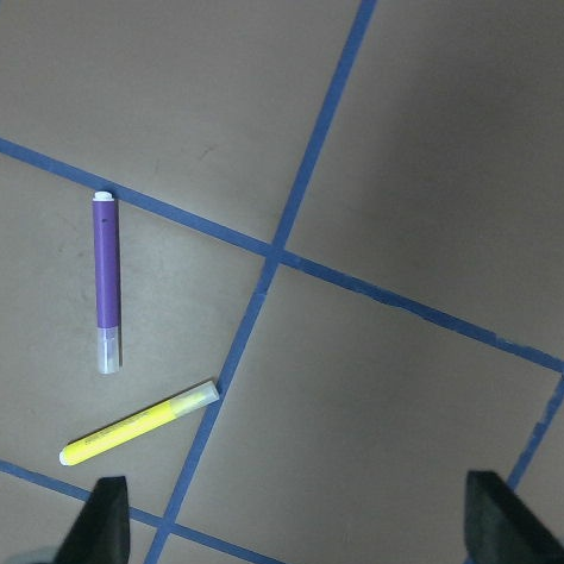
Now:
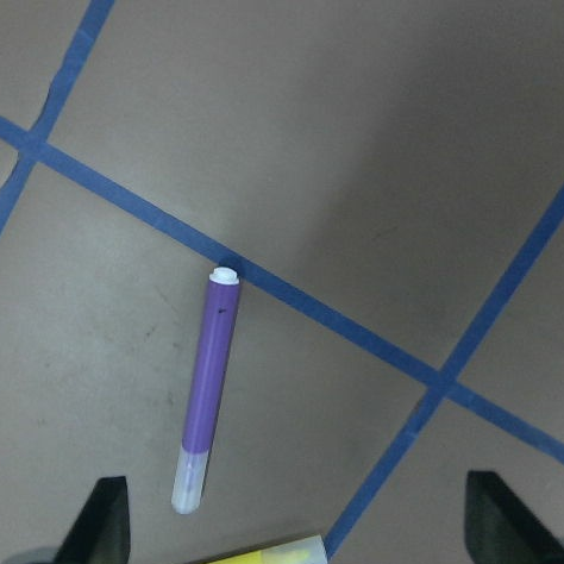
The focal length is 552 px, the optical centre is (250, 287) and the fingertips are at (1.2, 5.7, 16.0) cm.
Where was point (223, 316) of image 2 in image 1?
[106, 224]
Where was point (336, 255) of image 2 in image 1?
[179, 171]
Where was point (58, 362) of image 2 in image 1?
[1, 281]
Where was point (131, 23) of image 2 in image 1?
[8, 33]
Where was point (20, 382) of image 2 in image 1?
out of view
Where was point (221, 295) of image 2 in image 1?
[102, 209]
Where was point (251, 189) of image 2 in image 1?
[112, 134]
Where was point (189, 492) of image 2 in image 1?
[109, 358]
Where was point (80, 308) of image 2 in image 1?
[10, 239]
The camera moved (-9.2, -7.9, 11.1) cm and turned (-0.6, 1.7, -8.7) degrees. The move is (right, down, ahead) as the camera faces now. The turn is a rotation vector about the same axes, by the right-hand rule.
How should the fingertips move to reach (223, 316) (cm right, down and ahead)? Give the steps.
In image 1: (106, 224)
Lens distortion: small
Without the rotation = (106, 224) rotated by (0.6, -1.7, 8.7) degrees = (100, 195)
Parallax in x = 100 - 223 = -123 px
Pixels from centre = 100 - 250 = -150 px
Depth = (focal length * move right - pixels from centre * move ahead) / parallax = (552 * (-9.2) - (-150) * 11.1) / (-123) = (-5078.4 - (-1665)) / (-123) = -3413.4 / (-123) = 27.8 cm
Right of the camera = (x - centre x) * depth / focal length = (223 - 250) * 27.8 / 552 = -1.4 cm
Down from the camera = (y - centre y) * depth / focal length = (316 - 287) * 27.8 / 552 = 1.5 cm
Offset = (right, down, depth) - fingertips = (-1.4, 1.5, 27.8) - (1.2, 5.7, 16.0) = (-2.6, -4.2, 11.8) cm
Would closing now pinch that exact spot? no
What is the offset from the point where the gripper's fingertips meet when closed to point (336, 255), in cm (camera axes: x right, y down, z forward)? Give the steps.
In image 1: (179, 171)
Lens distortion: small
Without the rotation = (179, 171) rotated by (0.6, -1.7, 8.7) degrees = (181, 154)
Parallax in x = 181 - 336 = -155 px
Pixels from centre = 181 - 250 = -69 px
Depth = (focal length * move right - pixels from centre * move ahead) / parallax = (552 * (-9.2) - (-69) * 11.1) / (-155) = (-5078.4 - (-765.9)) / (-155) = -4312.5 / (-155) = 27.8 cm
Right of the camera = (x - centre x) * depth / focal length = (336 - 250) * 27.8 / 552 = 4.3 cm
Down from the camera = (y - centre y) * depth / focal length = (255 - 287) * 27.8 / 552 = -1.6 cm
Offset = (right, down, depth) - fingertips = (4.3, -1.6, 27.8) - (1.2, 5.7, 16.0) = (3.1, -7.3, 11.8) cm
Would closing now pinch that exact spot? no
